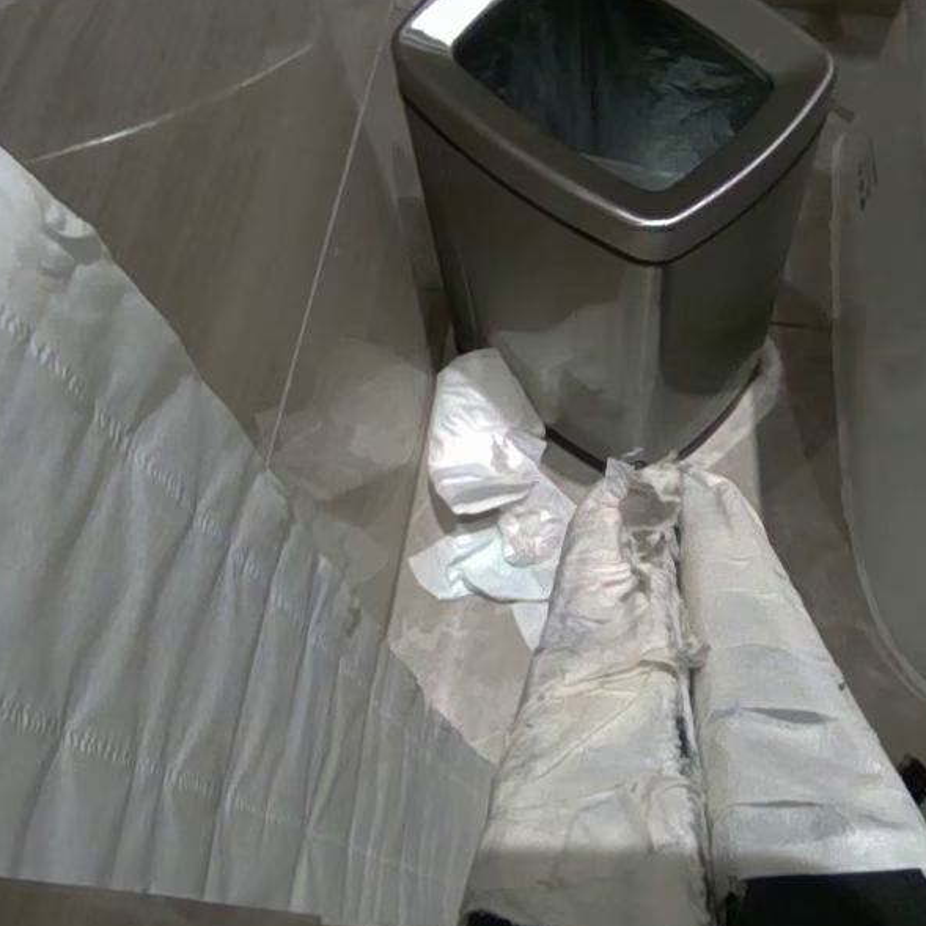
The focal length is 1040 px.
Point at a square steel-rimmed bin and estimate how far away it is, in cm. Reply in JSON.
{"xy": [598, 285], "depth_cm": 57.0}
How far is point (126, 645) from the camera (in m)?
0.187
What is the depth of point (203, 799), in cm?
22.5
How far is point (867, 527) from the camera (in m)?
0.737
